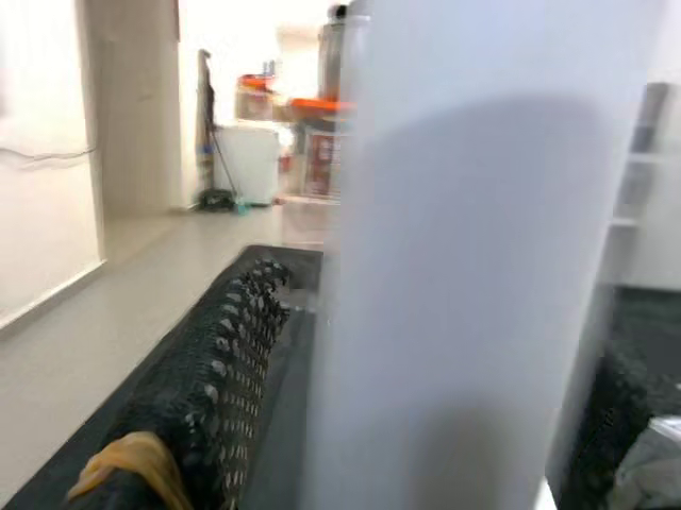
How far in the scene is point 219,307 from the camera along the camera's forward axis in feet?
0.237

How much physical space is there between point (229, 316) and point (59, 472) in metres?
0.307

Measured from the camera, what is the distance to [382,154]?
0.193 feet

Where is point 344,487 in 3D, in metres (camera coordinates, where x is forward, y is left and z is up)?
(0.068, -0.001, -0.038)

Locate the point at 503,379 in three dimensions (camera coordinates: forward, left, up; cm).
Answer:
(6.0, -2.3, -1.8)

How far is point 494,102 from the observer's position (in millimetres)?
54

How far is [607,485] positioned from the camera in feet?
0.206

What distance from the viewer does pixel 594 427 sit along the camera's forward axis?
6.6 cm

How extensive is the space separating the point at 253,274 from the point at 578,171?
0.197 feet

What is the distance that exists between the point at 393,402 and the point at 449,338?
0.013 meters

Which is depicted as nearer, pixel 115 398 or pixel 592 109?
pixel 592 109

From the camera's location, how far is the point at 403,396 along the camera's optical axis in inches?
2.40

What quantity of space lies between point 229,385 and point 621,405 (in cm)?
5.7

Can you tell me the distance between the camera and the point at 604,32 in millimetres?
51

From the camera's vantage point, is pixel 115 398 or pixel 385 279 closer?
pixel 385 279

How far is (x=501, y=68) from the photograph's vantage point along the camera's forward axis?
0.174 ft
